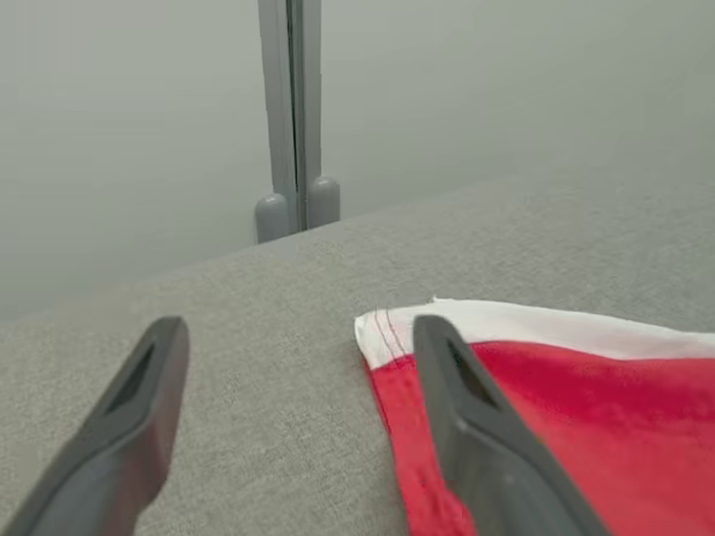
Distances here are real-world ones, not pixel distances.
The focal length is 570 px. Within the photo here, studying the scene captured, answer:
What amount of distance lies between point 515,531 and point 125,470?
5.1 centimetres

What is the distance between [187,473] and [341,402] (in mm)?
69

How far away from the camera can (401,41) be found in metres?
0.64

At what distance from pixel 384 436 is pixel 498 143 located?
0.65m

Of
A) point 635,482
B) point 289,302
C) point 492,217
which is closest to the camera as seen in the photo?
point 635,482

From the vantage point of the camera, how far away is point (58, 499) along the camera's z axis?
2.57 inches

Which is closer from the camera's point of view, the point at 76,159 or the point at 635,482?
the point at 635,482

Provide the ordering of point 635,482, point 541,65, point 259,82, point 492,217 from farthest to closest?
1. point 541,65
2. point 259,82
3. point 492,217
4. point 635,482

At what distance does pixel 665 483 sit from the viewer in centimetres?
19.7

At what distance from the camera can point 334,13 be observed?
0.59 metres

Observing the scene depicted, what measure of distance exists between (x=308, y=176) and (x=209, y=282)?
1.249 feet

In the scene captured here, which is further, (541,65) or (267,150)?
(541,65)

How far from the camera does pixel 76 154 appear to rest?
0.52m

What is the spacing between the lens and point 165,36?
51.1 centimetres

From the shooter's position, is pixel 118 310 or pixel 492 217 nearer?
pixel 118 310

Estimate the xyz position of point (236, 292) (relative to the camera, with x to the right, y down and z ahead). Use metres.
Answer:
(-0.068, 0.013, 0.312)

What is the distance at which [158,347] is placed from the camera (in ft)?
0.31

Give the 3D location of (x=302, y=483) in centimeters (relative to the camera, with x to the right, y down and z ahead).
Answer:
(-2.1, 8.0, 20.7)

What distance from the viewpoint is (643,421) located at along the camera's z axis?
0.22 metres

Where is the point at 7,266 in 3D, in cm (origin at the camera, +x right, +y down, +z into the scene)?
(-35.4, -0.3, 54.4)

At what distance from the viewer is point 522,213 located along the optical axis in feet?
1.25

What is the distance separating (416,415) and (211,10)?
0.45m

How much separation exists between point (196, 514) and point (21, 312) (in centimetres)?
48.2
